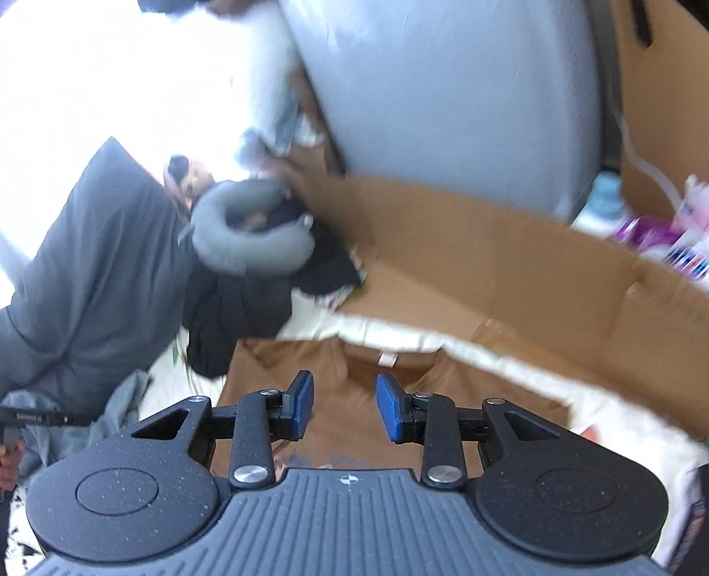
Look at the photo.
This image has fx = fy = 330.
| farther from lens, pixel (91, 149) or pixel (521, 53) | pixel (91, 149) |
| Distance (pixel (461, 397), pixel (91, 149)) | 92.1 cm |
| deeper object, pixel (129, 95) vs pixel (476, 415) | pixel (129, 95) |
